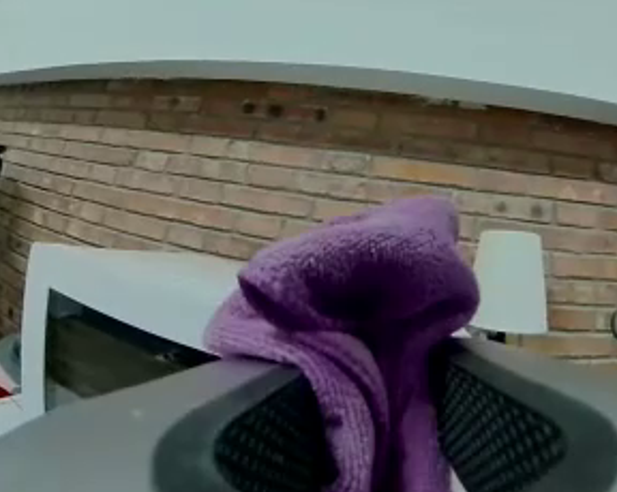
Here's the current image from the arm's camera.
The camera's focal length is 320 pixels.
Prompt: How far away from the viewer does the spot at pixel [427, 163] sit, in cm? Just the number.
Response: 66.9

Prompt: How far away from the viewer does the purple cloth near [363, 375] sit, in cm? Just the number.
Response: 9.9

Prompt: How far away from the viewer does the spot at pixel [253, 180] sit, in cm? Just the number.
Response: 77.6

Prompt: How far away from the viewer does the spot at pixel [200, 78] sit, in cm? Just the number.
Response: 77.6

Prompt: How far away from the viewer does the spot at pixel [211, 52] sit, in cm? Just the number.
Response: 67.2

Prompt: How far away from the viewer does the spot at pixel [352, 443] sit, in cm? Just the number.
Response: 9.8

